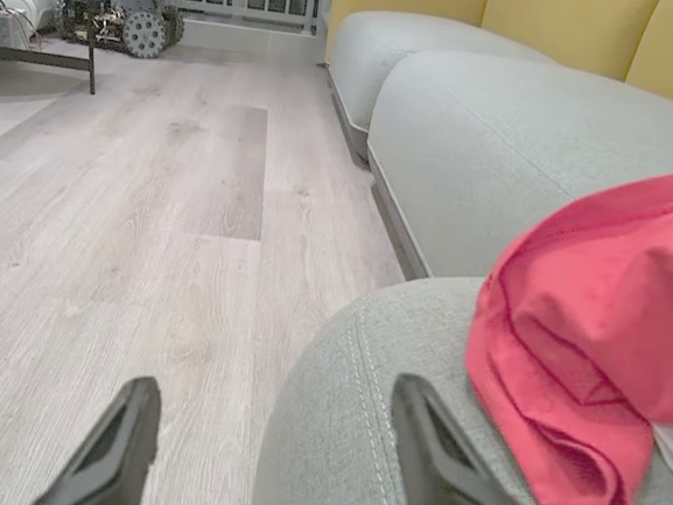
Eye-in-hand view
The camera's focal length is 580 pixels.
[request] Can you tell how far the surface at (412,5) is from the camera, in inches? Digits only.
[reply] 109.4
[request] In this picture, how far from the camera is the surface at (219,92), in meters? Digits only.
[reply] 2.484
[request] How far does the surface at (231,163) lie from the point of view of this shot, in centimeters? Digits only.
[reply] 168.1
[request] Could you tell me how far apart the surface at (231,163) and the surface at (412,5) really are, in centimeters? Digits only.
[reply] 152.9
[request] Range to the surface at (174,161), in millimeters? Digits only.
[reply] 1626
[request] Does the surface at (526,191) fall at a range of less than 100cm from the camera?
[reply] Yep
